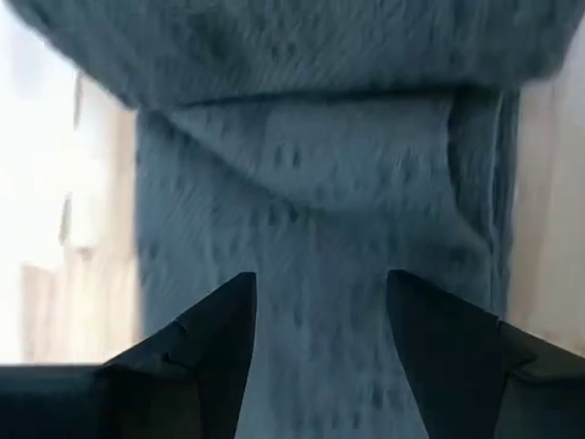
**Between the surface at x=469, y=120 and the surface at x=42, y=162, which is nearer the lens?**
surface at x=469, y=120

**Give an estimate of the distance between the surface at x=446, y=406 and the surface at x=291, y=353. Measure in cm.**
5.1

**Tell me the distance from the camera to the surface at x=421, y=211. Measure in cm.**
10.4

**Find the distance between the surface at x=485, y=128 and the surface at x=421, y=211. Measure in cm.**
2.6

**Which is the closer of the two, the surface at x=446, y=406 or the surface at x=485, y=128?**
surface at x=446, y=406

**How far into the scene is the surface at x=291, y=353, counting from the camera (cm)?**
11.7

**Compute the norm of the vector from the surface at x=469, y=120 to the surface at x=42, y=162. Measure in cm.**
17.4

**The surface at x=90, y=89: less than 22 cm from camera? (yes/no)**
yes

